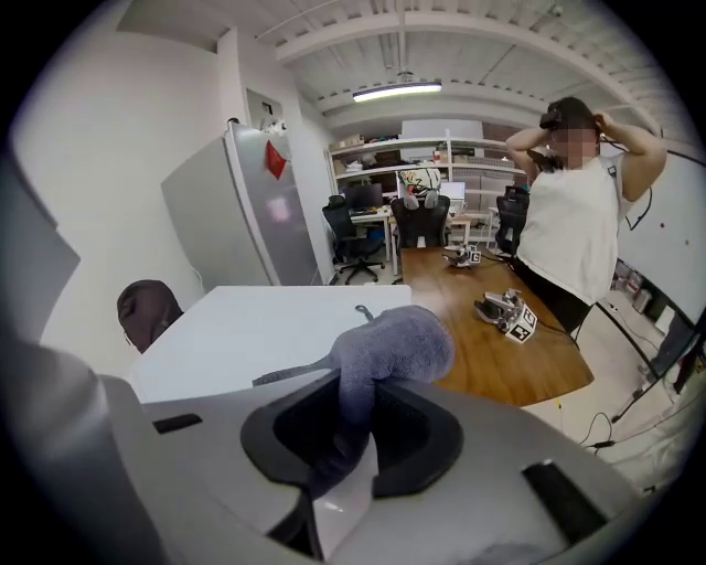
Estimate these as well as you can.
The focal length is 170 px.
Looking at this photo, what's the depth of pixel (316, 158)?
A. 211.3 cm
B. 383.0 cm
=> A
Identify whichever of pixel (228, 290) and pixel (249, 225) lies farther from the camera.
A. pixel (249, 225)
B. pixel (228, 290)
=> A
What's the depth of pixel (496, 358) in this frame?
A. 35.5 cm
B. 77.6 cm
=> A
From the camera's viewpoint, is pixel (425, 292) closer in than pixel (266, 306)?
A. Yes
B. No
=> B
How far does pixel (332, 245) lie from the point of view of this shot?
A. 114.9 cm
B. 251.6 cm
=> B
